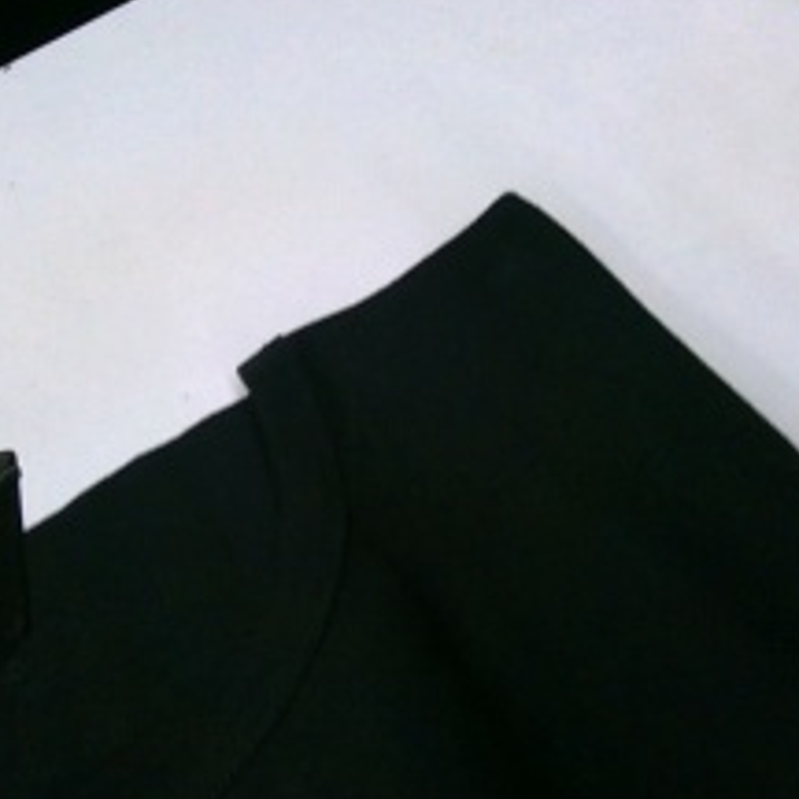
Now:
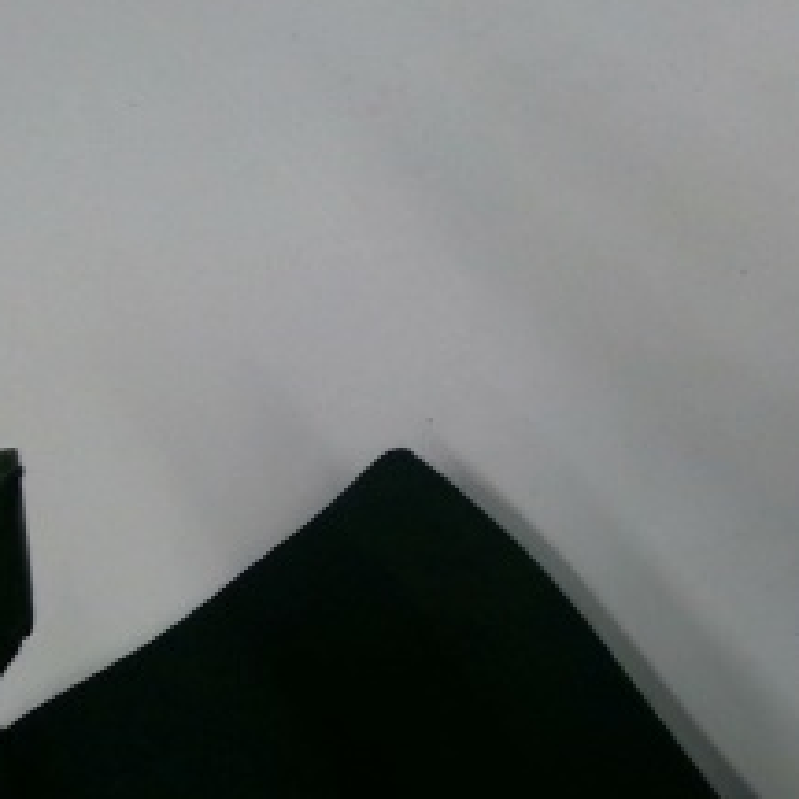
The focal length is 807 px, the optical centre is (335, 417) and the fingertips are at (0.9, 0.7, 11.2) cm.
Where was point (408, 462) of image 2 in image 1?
[516, 205]
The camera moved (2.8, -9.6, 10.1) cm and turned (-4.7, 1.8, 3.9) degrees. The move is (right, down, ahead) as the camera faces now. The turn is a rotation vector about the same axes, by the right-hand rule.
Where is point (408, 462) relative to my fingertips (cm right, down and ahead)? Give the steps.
In image 1: (516, 205)
Lens distortion: small
With the camera's turn undone = (516, 205) rotated by (4.7, -1.8, -3.9) degrees = (477, 123)
Disparity in y = 123 − 462 = -339 px
Pixels from centre = 123 − 417 = -294 px
Depth = (focal length × move down − pixels from centre × move ahead) ÷ disparity = (807 × (-9.6) − (-294) × 10.1) ÷ (-339) = (-7747.2 − (-2969.4)) ÷ (-339) = -4777.8 ÷ (-339) = 14.1 cm
Right of the camera = (x − centre x) × depth ÷ focal length = (408 − 335) × 14.1 ÷ 807 = 1.3 cm
Down from the camera = (y − centre y) × depth ÷ focal length = (462 − 417) × 14.1 ÷ 807 = 0.8 cm
Offset = (right, down, depth) − fingertips = (1.3, 0.8, 14.1) − (0.9, 0.7, 11.2) = (0.4, 0.1, 2.9) cm
If I closed now, would that point be between the fingertips? no
